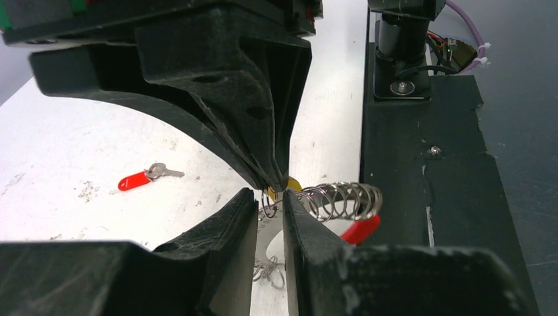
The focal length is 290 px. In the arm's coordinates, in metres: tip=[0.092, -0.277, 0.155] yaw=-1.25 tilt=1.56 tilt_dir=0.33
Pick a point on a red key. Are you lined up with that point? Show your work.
Red key: at (143, 178)
Spot straight below the gripper: (267, 193)
Gap right in the picture ~ -0.201 m
Gap up in the picture ~ 0.133 m
Picture right, in the arm's axes = (cos(yaw), sin(yaw)) = (cos(-1.25), sin(-1.25)) = (0.315, -0.949)
Picture up, in the arm's axes = (-sin(yaw), cos(yaw)) = (0.949, 0.315)
Move = gap right * picture right + gap up * picture up = -0.201 * (0.315, -0.949) + 0.133 * (0.949, 0.315) = (0.063, 0.233) m
New position = tip + move = (0.092, -0.277) + (0.063, 0.233) = (0.155, -0.044) m
Distance to move = sqrt(0.063**2 + 0.233**2) = 0.241 m
Lined up (within 0.02 m)? 0.241 >= 0.02, so no
